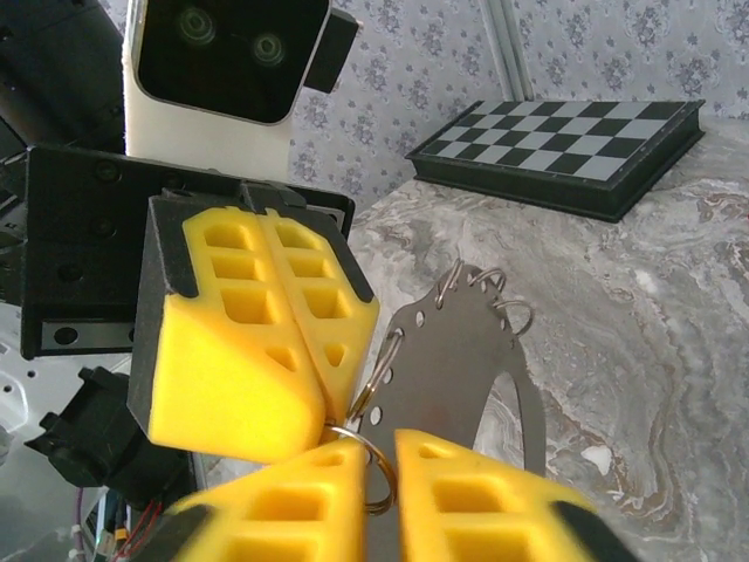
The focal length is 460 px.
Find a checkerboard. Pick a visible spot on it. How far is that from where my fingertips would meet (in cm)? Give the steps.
Where the fingertips would meet: at (381, 454), depth ≈ 9.3 cm
Checkerboard: at (578, 145), depth ≈ 55.1 cm
Ahead = object depth − fingertip depth = 55.1 − 9.3 = 45.8 cm
Right of the fingertips ≈ 24.5 cm
Down from the fingertips ≈ -20.0 cm
Total distance = √(ahead² + right² + down²) = √(45.8² + 24.5² + (-20.0)²) = 55.7 cm
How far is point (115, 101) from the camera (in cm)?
17.7
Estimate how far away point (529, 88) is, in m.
0.829
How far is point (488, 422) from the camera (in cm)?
37.9
